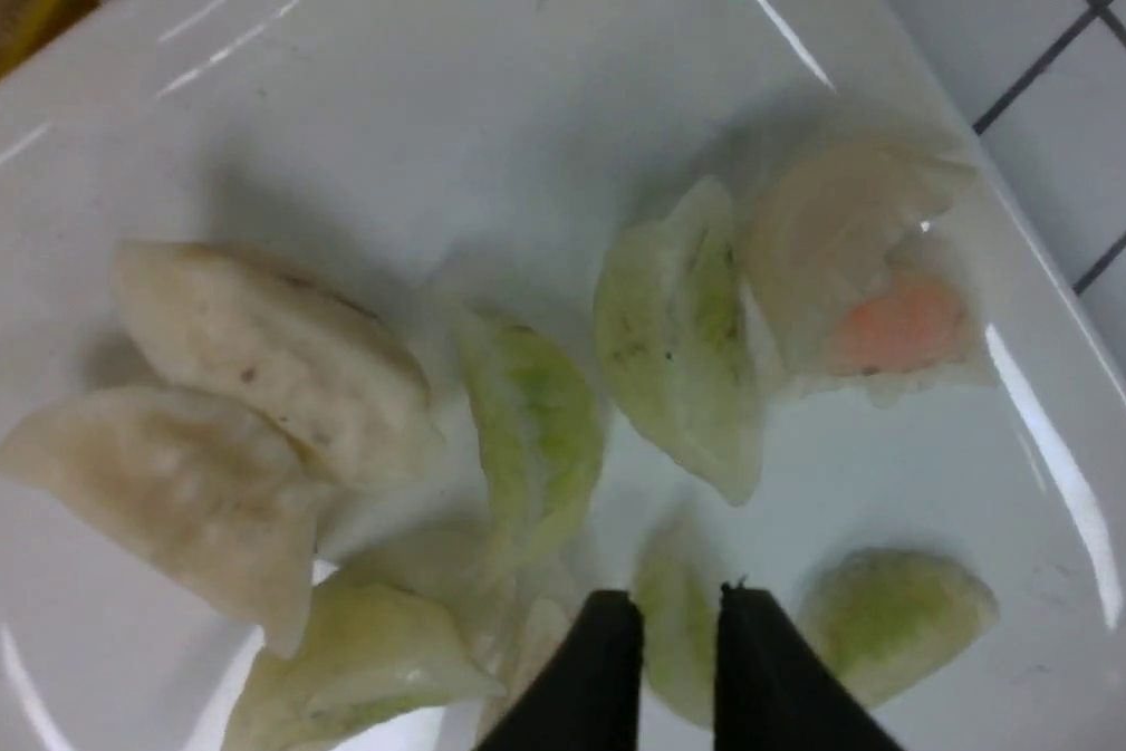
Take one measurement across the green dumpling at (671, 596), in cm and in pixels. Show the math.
True size ≈ 4.0 cm
Edges: (660, 528), (693, 723)
Apparent size = sqrt((693 - 660)^2 + (723 - 528)^2) = 198 px
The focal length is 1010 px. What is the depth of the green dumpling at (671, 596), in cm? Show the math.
Depth = focal length * true size / apparent size = 1010 * 4.0 / 198 = 20.4 cm
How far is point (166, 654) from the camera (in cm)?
18.6
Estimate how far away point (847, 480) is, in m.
0.20
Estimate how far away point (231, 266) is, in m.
0.16
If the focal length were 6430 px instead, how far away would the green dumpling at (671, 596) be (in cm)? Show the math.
Depth = focal length * true size / apparent size = 6430 * 4.0 / 198 = 129.9 cm
